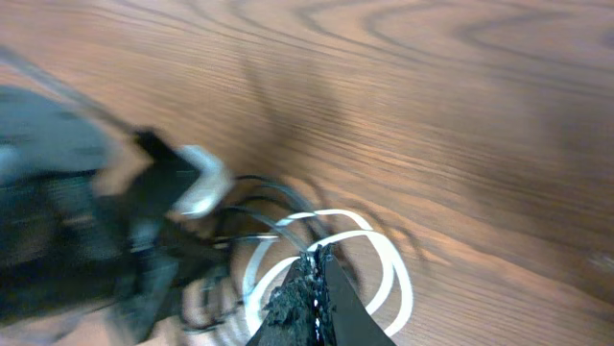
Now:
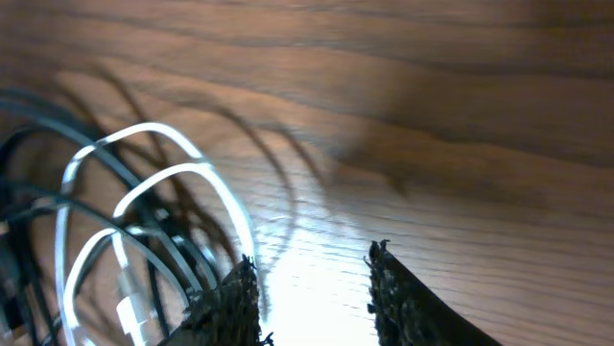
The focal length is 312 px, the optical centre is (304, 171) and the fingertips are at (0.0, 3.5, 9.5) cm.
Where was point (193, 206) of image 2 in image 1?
[345, 257]
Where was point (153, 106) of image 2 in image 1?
[335, 203]
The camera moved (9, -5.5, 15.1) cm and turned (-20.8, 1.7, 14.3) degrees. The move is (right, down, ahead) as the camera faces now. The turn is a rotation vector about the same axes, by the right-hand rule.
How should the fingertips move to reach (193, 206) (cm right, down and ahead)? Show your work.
Match in image 1: (345, 257)
Lens distortion: small
Without the rotation = (345, 257) rotated by (20.8, -1.7, -14.3) degrees = (340, 131)
Disparity in x = 340 - 193 = 147 px
Pixels from centre = 340 - 304 = 36 px
Depth = (focal length × move right - pixels from centre × move ahead) / disparity = (312 × 9 - 36 × 15.1) / 147 = (2808 - 543.6) / 147 = 2264.4 / 147 = 15.4 cm
Right of the camera = (x - centre x) × depth / focal length = (193 - 304) × 15.4 / 312 = -5.5 cm
Down from the camera = (y - centre y) × depth / focal length = (206 - 171) × 15.4 / 312 = 1.7 cm
From the fingertips = (right, down, depth) - fingertips = (-5.5, 1.7, 15.4) - (0.0, 3.5, 9.5) = (-5.5, -1.8, 5.9) cm
Would closing now pinch that exact spot? no
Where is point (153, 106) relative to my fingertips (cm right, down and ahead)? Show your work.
Match in image 1: (335, 203)
Lens distortion: small
Without the rotation = (335, 203) rotated by (20.8, -1.7, -14.3) degrees = (319, 81)
Disparity in x = 319 - 153 = 166 px
Pixels from centre = 319 - 304 = 15 px
Depth = (focal length × move right - pixels from centre × move ahead) / disparity = (312 × 9 - 15 × 15.1) / 166 = (2808 - 226.5) / 166 = 2581.5 / 166 = 15.6 cm
Right of the camera = (x - centre x) × depth / focal length = (153 - 304) × 15.6 / 312 = -7.5 cm
Down from the camera = (y - centre y) × depth / focal length = (106 - 171) × 15.6 / 312 = -3.2 cm
From the fingertips = (right, down, depth) - fingertips = (-7.5, -3.2, 15.6) - (0.0, 3.5, 9.5) = (-7.5, -6.7, 6.1) cm
Would closing now pinch that exact spot? no
